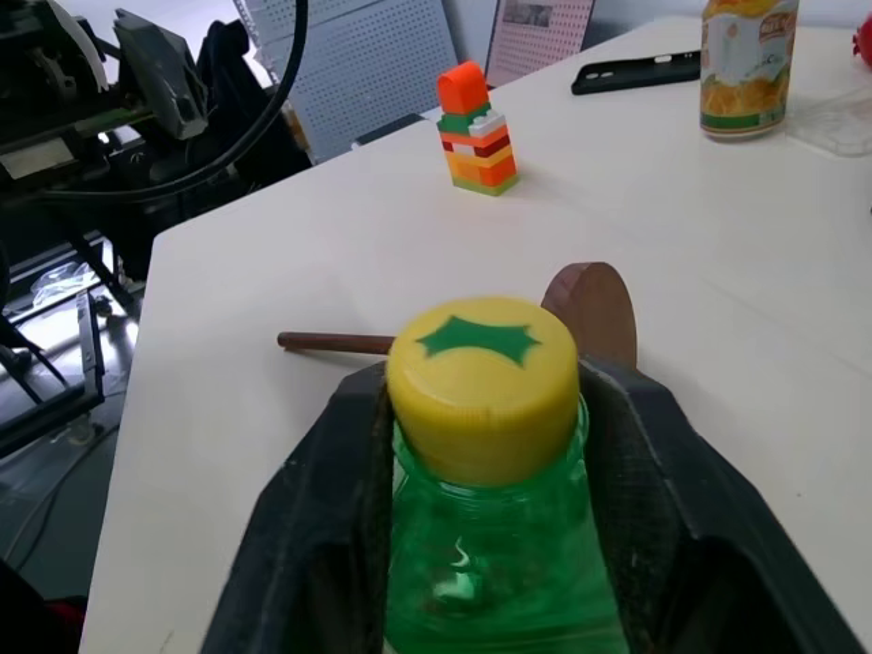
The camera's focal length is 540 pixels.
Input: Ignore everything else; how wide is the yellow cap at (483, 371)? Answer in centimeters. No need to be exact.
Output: Around 3 centimeters, I'd say.
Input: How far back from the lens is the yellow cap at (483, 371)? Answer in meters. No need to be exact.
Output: The camera is 0.08 meters from the yellow cap at (483, 371).
